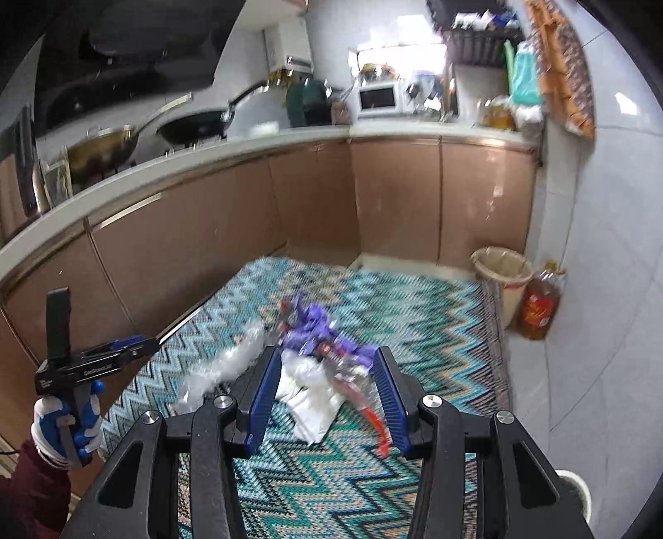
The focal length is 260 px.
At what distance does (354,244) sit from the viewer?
1.38m

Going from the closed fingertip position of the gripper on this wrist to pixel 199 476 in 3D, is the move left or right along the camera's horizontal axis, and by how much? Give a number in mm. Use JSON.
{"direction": "left", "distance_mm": 32}

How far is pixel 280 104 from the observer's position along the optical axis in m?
1.37

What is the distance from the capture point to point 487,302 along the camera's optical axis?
0.40 m

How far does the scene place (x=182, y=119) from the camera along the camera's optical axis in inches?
25.08

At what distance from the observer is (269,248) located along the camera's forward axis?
0.82 m

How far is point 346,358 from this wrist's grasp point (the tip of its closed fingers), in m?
0.19

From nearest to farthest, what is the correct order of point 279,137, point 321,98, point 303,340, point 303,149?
1. point 303,340
2. point 279,137
3. point 303,149
4. point 321,98

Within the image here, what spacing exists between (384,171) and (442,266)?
58.0 cm

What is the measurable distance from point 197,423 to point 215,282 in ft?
2.13

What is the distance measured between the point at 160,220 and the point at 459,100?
5.589ft

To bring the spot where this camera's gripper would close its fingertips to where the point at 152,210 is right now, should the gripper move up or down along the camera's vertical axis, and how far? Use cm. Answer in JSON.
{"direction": "up", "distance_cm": 21.0}

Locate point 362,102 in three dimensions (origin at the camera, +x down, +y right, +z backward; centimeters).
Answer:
(-128.6, 24.2, -141.3)

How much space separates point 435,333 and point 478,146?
95.9cm

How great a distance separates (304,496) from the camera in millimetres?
202

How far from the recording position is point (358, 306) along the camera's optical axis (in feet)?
1.51

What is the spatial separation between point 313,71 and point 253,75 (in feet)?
1.62

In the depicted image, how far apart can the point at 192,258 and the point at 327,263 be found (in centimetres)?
68.9

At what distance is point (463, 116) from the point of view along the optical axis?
116.1cm

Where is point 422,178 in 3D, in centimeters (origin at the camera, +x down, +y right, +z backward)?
(-52.1, 44.7, -106.7)

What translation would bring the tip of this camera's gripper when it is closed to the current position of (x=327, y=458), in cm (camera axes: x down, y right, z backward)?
(15.4, -0.1, -11.2)

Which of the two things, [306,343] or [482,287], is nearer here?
[306,343]

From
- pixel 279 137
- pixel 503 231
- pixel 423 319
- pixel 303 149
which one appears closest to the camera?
pixel 423 319

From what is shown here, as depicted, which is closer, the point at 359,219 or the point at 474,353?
the point at 474,353

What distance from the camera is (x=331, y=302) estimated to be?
482 mm

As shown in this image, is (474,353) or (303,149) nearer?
(474,353)

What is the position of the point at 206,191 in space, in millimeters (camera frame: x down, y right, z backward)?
(-246, -309, -564)
